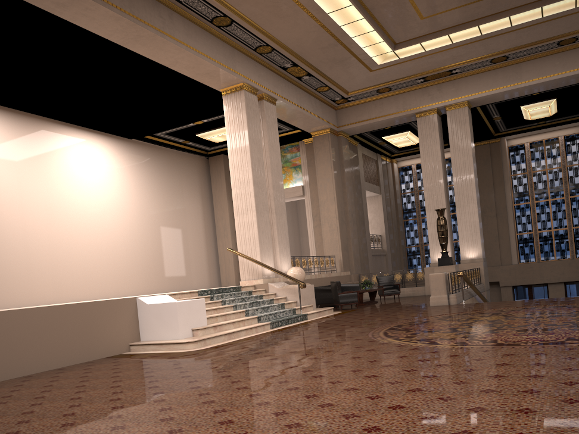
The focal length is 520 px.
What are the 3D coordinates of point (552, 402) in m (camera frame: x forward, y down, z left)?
(3.42, 1.25, -1.78)

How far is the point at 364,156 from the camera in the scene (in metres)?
22.9

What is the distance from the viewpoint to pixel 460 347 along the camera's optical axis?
613 cm

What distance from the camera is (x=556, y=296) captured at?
22137 mm

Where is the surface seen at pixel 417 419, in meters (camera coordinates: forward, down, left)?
(3.34, 1.34, -0.85)

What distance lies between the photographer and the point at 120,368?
23.4 feet

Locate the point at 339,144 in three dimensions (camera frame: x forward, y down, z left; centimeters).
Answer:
(2016, -267, -189)

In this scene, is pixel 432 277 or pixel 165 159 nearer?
pixel 432 277

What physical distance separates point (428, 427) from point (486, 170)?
890 inches

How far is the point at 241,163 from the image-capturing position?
14.5 metres

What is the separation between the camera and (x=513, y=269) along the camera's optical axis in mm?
22849

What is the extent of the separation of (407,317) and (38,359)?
6.79 meters

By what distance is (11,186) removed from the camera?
46.6 feet

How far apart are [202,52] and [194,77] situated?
43.1 inches

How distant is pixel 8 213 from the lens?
14.0 meters

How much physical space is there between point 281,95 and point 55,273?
8392 millimetres

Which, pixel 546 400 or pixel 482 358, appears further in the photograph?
pixel 482 358

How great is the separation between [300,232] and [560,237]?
12.7m

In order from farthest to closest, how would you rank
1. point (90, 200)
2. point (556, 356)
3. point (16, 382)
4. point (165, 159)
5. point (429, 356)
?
point (165, 159) → point (90, 200) → point (16, 382) → point (429, 356) → point (556, 356)

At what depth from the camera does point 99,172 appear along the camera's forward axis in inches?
670

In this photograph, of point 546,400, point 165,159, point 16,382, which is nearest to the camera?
point 546,400

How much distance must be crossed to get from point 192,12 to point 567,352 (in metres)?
10.7

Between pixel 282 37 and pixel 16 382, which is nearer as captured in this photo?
pixel 16 382
